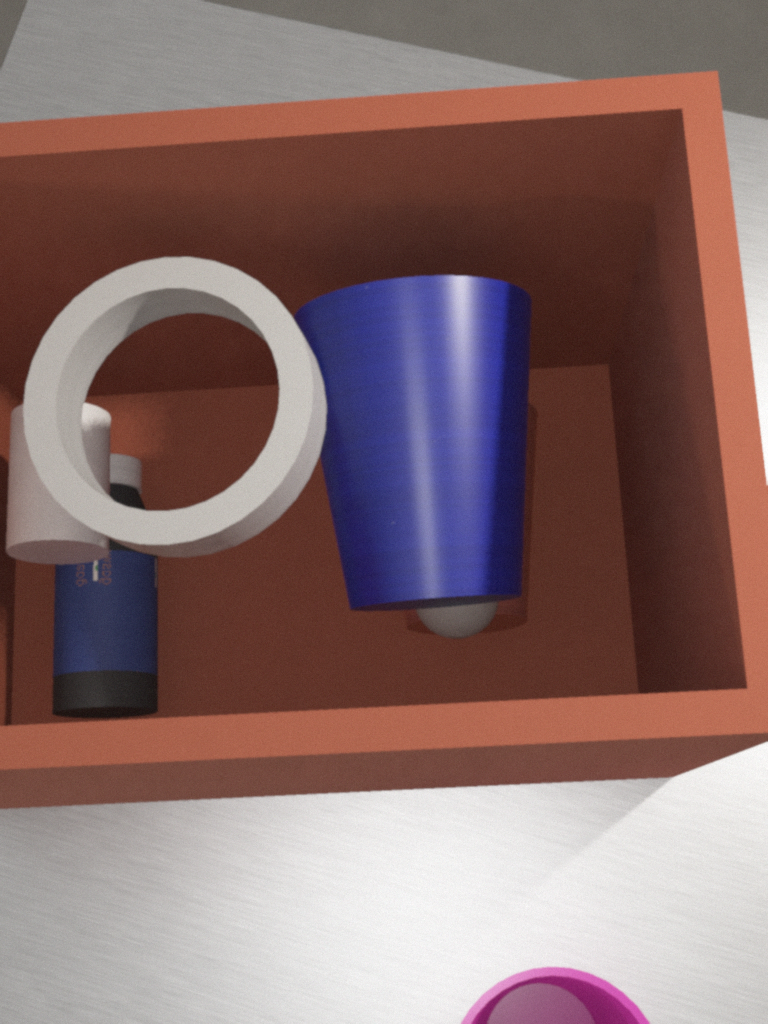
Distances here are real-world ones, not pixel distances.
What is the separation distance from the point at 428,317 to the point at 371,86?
10.62 inches

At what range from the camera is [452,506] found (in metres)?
0.434

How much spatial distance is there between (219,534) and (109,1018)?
9.91 inches

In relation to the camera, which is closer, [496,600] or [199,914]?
[496,600]

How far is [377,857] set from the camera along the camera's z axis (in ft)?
1.853

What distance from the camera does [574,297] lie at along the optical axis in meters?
0.535

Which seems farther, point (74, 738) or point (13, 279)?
point (13, 279)

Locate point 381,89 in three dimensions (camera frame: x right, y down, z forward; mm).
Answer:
(-1, -210, 658)

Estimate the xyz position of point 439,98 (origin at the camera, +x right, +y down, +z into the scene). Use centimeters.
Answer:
(1.7, -12.7, 40.7)

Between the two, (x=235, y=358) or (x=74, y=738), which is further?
(x=235, y=358)

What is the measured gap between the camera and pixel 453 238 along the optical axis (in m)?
0.479

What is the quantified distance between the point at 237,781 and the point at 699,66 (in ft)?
4.219

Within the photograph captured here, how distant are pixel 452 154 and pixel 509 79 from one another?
25.6 centimetres

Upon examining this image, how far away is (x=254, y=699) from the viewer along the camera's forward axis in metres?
0.582

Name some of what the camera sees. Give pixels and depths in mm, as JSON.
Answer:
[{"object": "bottle", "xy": [108, 623], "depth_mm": 550}]

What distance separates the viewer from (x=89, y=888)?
1.866 feet

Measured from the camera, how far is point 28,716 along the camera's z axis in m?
0.586

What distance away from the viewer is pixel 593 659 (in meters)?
0.577
